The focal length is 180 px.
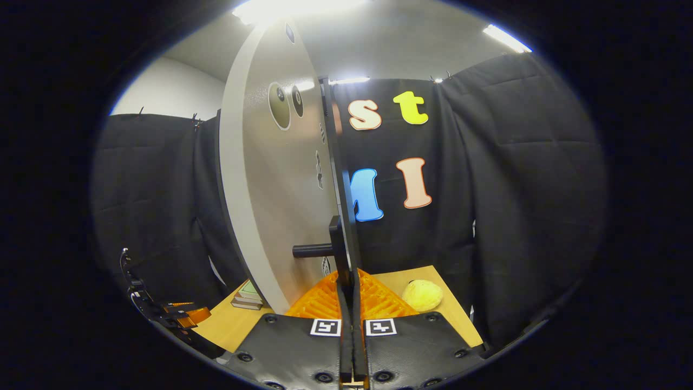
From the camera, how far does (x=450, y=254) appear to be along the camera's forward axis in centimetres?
88.1

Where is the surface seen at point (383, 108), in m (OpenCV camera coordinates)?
(0.219, -0.621, 0.898)

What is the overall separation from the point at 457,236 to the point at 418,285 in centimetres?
48.5

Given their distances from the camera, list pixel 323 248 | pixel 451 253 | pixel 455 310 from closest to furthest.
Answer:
pixel 323 248 → pixel 455 310 → pixel 451 253

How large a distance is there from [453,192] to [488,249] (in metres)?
0.427

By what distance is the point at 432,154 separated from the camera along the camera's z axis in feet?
2.957

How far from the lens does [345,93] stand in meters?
0.876

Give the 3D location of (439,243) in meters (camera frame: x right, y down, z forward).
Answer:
(0.562, 0.306, 0.920)

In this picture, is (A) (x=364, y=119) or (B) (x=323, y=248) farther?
(A) (x=364, y=119)

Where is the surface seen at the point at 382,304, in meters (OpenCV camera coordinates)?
(0.020, 0.068, 0.080)

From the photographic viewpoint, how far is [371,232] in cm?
91.1

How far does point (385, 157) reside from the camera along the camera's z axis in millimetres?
902

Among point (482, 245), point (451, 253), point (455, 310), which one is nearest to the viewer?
point (455, 310)

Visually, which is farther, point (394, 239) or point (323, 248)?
point (394, 239)

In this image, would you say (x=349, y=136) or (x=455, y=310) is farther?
(x=349, y=136)

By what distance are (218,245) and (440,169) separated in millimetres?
1502

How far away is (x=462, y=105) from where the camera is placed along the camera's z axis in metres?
0.725

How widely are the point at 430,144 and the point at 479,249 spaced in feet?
2.429

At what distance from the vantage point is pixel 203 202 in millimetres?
847

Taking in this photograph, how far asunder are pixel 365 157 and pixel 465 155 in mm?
585

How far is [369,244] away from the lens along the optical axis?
91.7 centimetres

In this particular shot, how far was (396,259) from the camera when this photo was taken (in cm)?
93.4

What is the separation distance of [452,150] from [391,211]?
0.564m
